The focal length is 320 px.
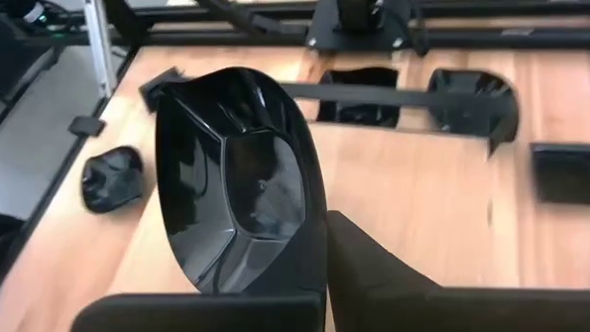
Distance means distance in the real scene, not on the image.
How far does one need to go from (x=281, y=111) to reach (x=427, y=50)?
31.1cm

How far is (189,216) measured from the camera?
14.8cm

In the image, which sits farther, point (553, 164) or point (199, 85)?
point (553, 164)

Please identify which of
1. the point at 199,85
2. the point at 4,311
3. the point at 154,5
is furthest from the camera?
the point at 154,5

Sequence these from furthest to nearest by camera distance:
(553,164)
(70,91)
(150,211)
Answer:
(70,91) > (553,164) > (150,211)

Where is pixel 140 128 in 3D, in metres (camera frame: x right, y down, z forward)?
(-0.216, -0.052, 0.446)

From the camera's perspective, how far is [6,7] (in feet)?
1.791

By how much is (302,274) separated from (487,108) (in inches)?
5.31

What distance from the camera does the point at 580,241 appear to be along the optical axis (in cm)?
27.1

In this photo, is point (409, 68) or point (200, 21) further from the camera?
point (200, 21)

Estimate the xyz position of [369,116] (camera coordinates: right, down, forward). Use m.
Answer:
(0.082, -0.055, 0.358)

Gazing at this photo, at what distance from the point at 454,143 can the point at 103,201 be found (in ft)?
1.207

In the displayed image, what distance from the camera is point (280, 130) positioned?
0.139 m

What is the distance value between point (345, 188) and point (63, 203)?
1.333 ft

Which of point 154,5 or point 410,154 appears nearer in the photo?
point 410,154

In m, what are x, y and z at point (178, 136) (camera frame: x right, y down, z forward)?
(-0.057, -0.014, 0.156)

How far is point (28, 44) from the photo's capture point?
0.601m

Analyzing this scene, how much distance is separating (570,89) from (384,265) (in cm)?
39.6

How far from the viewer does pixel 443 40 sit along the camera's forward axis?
38.7 centimetres

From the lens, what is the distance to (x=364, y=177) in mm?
179

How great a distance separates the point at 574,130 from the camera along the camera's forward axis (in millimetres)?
316

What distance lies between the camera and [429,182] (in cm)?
17.0

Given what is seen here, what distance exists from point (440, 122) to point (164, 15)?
0.461 metres
